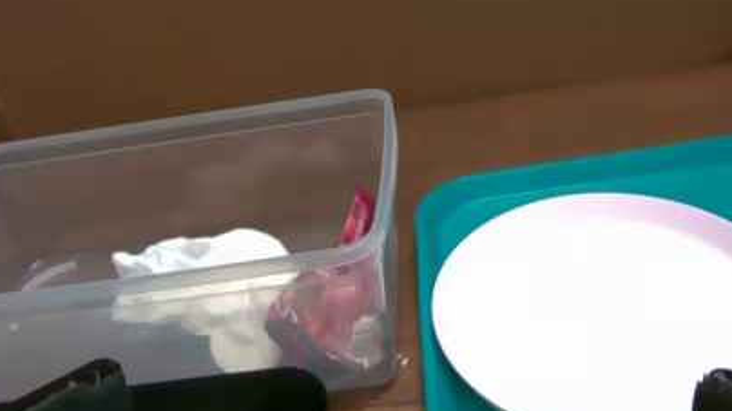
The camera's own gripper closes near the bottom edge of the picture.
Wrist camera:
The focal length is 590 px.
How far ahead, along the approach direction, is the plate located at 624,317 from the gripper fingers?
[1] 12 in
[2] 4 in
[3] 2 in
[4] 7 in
[4] 7 in
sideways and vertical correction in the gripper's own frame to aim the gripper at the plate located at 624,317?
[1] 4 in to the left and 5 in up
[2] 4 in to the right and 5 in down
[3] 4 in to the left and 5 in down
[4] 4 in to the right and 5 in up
[2] 4 in to the right and 5 in down
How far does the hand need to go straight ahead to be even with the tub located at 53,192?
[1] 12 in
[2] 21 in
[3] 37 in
[1] 12 in
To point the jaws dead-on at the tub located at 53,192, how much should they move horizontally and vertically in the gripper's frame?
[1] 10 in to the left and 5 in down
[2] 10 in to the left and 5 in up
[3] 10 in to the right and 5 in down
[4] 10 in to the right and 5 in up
[1] 10 in to the left and 5 in down
